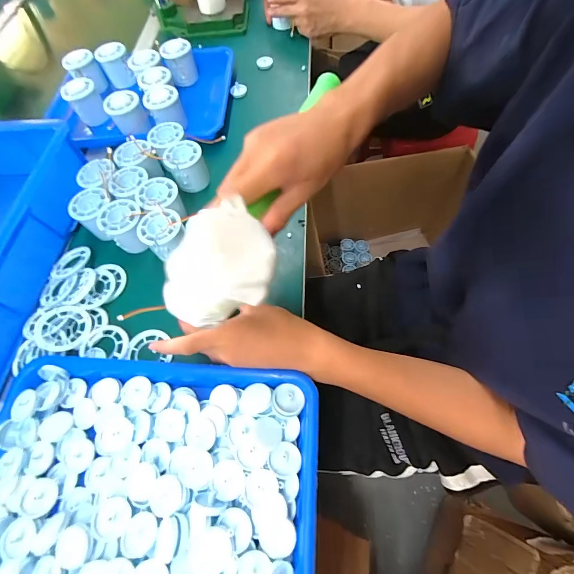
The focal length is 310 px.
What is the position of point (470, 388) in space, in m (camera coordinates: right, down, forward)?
(0.192, 0.106, 0.320)

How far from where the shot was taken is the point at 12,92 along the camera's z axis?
4.791 ft

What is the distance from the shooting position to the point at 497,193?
10.51 inches

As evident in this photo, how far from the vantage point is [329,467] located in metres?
0.523

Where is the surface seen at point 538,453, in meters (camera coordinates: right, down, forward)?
(0.223, 0.148, 0.272)

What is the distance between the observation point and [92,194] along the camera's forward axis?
1.382ft

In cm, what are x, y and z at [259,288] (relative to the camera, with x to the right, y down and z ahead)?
(-1.7, 0.1, 18.3)

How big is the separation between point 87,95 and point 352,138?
1.683 feet

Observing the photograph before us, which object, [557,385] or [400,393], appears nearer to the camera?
[557,385]

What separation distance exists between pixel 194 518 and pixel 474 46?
1.601 ft

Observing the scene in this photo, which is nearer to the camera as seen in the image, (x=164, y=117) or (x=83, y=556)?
(x=83, y=556)

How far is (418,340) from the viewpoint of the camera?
0.436 meters

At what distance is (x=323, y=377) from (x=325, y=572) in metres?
0.422

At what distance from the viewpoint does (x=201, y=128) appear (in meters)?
0.644

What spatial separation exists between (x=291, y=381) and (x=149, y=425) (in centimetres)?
15.5

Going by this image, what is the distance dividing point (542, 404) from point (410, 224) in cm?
98.3

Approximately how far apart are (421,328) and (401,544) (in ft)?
2.477

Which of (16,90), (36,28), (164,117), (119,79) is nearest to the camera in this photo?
(164,117)

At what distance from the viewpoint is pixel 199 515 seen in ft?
0.877

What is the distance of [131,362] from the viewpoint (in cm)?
34.1

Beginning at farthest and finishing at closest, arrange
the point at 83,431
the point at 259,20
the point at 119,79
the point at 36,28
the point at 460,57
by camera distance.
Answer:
the point at 36,28
the point at 259,20
the point at 119,79
the point at 83,431
the point at 460,57

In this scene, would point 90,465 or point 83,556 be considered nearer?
point 83,556

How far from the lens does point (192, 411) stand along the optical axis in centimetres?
31.6
